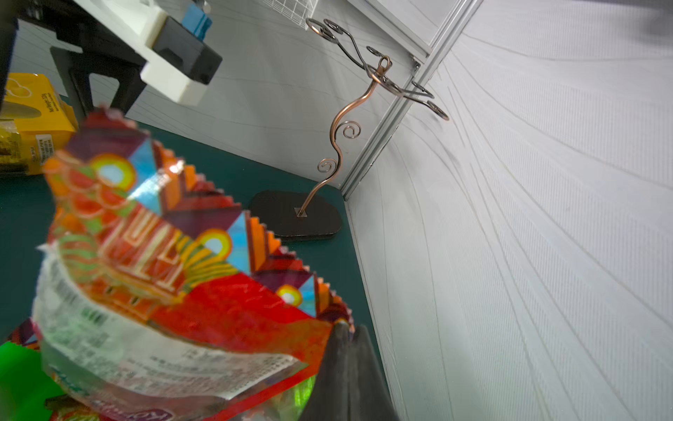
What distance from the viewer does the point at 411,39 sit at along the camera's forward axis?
0.499 meters

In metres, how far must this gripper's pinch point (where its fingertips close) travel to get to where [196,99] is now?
0.198

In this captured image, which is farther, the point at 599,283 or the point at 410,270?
the point at 410,270

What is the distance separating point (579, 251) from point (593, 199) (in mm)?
55

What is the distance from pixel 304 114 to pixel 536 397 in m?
0.581

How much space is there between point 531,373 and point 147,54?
444mm

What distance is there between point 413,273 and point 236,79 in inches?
19.99

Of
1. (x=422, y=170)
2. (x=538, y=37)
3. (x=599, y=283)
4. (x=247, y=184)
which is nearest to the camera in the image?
(x=599, y=283)

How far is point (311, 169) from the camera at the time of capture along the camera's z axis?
66.0 cm

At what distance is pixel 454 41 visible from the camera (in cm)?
50.7

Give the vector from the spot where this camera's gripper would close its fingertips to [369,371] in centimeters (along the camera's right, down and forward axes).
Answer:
(0.8, -0.7, -2.8)

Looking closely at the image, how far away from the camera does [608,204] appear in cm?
24.2

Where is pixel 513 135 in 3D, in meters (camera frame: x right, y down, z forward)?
(0.255, -0.098, 0.348)

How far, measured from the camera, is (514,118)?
1.159ft

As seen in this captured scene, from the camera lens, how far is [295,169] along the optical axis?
651 mm

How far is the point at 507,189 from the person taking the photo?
33.3 centimetres

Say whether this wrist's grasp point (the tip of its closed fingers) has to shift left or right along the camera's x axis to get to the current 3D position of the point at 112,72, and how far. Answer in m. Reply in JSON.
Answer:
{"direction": "left", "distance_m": 0.177}

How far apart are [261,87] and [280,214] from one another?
0.853 ft

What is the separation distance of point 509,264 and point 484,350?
0.108m

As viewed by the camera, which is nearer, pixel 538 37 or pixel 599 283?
pixel 599 283

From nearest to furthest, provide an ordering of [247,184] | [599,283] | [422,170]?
[599,283] < [422,170] < [247,184]

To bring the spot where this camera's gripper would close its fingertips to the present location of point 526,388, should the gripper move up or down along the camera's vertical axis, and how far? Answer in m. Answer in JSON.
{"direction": "down", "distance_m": 0.133}

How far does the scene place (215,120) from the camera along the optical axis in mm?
532

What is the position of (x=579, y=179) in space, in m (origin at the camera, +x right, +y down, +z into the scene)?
(0.272, -0.029, 0.268)

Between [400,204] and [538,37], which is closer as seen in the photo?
[538,37]

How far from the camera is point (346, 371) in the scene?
0.069 m

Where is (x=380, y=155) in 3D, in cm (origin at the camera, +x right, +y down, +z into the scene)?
(10.7, -12.7, 63.4)
